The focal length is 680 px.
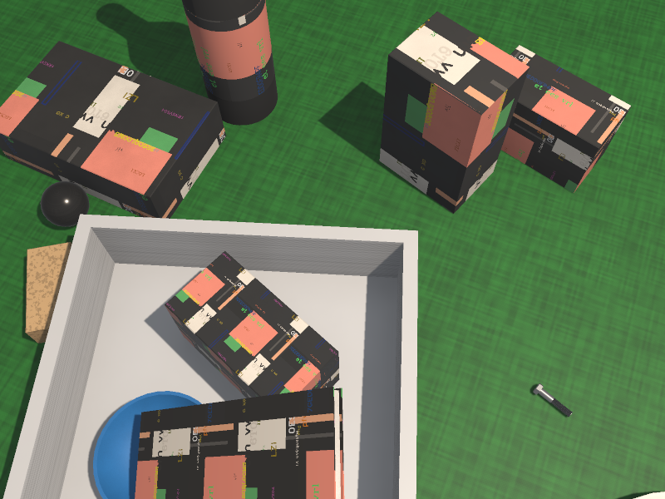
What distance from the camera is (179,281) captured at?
2.141ft

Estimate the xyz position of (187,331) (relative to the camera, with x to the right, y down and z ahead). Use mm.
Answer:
(-122, 69, 571)

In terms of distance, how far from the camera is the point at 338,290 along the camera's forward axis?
2.118ft

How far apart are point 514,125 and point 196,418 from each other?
415mm

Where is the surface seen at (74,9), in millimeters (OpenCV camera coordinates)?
(-313, -291, 825)

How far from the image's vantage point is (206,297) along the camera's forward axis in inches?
22.04

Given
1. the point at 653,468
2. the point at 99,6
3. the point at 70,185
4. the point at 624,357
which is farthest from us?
the point at 99,6

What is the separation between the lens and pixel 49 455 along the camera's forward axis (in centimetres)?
53.9

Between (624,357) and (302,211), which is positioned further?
(302,211)

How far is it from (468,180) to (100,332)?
1.224 ft

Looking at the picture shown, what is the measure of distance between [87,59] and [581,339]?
0.567 meters

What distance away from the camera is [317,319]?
632mm

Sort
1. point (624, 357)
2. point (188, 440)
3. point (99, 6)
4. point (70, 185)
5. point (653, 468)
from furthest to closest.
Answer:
point (99, 6), point (70, 185), point (624, 357), point (653, 468), point (188, 440)

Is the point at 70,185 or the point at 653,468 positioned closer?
the point at 653,468

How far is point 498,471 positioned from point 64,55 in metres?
0.592

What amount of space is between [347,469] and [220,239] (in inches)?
8.91

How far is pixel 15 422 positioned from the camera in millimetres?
596

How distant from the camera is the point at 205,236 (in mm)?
601

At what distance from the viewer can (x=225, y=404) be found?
19.24 inches

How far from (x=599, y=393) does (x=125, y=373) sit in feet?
1.385

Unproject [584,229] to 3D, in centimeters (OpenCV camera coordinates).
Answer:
(25.1, -2.0, 67.6)

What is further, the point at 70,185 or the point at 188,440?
the point at 70,185

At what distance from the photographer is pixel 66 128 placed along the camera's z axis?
670 millimetres
